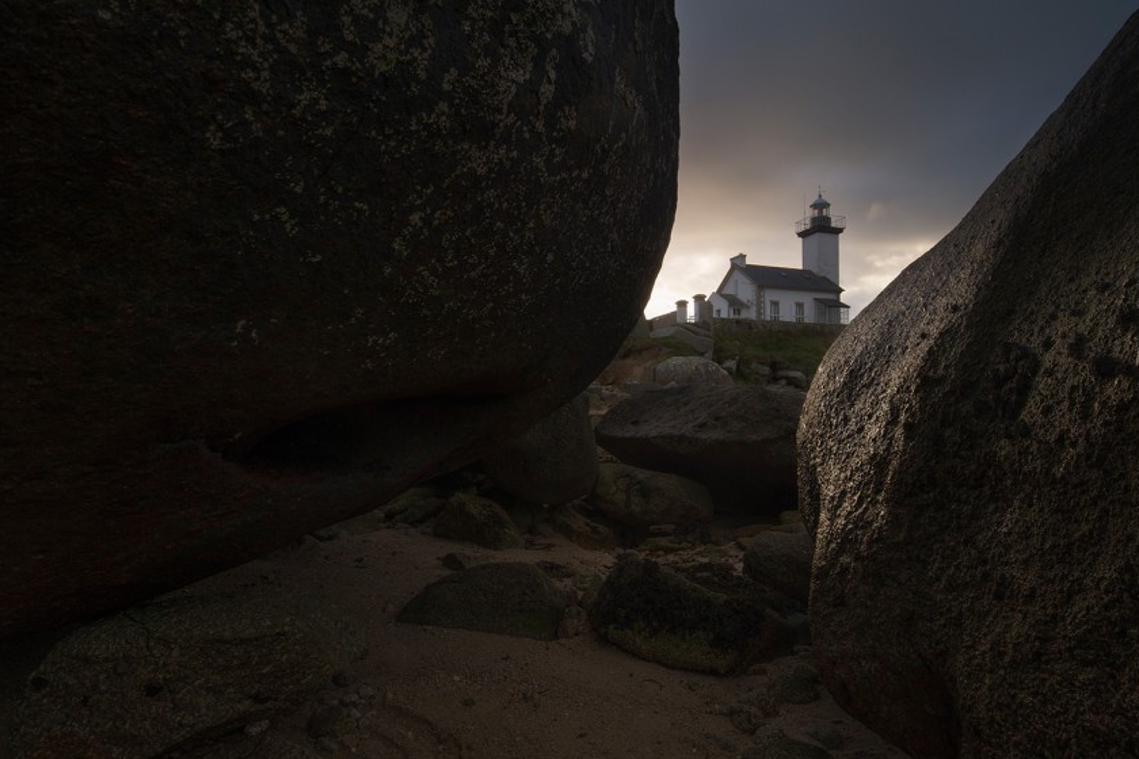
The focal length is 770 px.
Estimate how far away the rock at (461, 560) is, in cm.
420.3
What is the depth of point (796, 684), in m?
2.902
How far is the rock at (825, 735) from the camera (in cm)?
256.1
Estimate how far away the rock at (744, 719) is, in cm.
269.7
